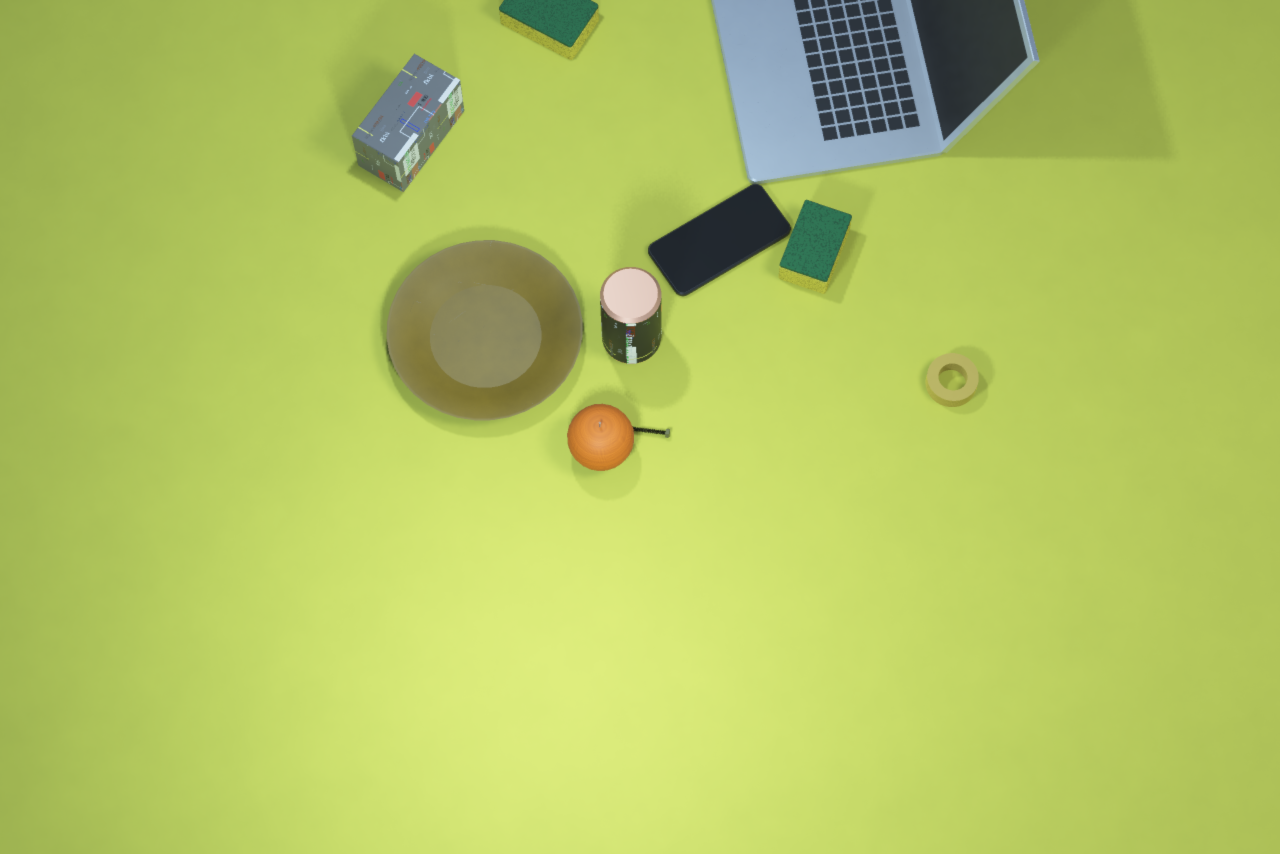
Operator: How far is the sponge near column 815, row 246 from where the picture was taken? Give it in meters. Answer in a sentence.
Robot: Along the camera's viewing axis, the sponge near column 815, row 246 is 3.03 m out.
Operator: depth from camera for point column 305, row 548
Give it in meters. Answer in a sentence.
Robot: The camera is separated from point column 305, row 548 by 2.95 m.
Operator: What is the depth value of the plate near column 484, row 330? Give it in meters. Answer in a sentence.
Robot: The plate near column 484, row 330 sits 3.04 m from the camera.
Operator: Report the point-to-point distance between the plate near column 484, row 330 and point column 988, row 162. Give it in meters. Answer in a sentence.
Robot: The plate near column 484, row 330 and point column 988, row 162 are 0.61 m apart.
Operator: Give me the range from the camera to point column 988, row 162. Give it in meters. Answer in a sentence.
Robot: Point column 988, row 162 appears at a camera distance of 3.11 m.
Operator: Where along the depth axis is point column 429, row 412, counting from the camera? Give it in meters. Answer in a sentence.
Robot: The distance between the lens and point column 429, row 412 is 3.01 m.
